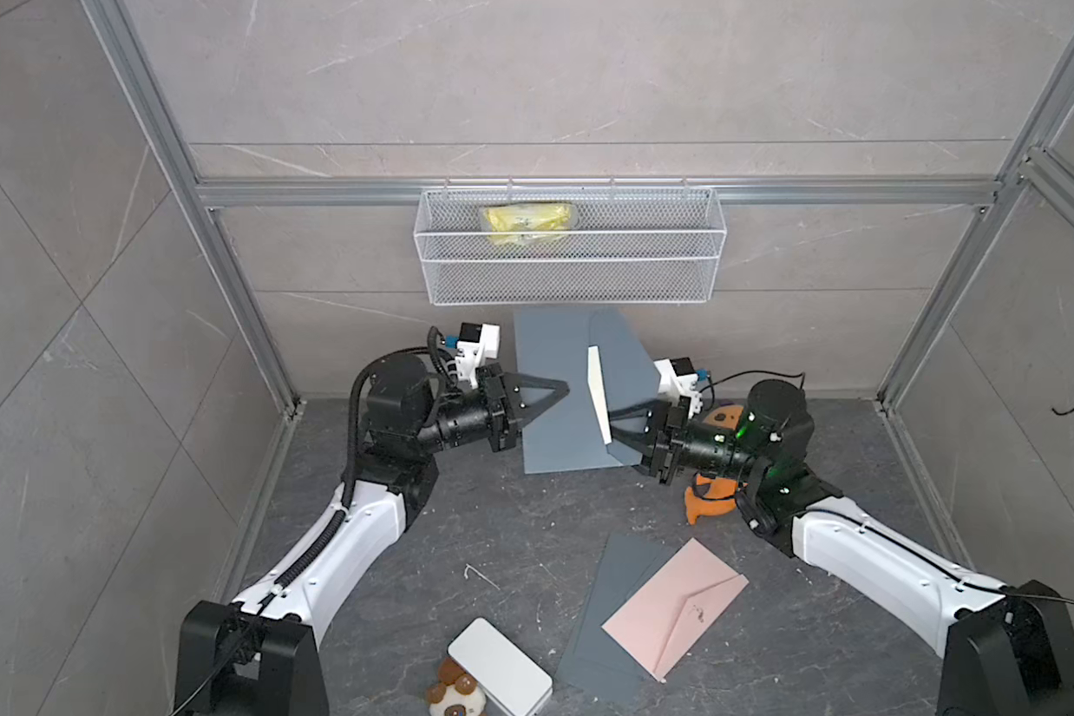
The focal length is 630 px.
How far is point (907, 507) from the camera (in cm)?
107.6
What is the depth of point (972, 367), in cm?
104.5
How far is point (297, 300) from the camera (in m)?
1.101
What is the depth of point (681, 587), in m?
0.964
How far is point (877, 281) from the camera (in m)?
1.076
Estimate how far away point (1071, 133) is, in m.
0.850
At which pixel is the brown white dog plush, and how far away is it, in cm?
(458, 702), 82.8 cm
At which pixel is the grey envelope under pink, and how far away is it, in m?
(596, 659), 0.902 m
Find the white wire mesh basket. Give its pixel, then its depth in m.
(508, 245), 0.910 m
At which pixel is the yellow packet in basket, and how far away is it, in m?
(510, 223), 0.854 m
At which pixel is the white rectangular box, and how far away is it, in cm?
(514, 680), 83.3 cm
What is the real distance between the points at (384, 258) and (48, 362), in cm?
49.2
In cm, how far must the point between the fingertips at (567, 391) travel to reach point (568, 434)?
5.7
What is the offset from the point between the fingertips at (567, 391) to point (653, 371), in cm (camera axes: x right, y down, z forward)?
10.2, -2.5, 1.4
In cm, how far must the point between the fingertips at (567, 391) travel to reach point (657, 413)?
10.9
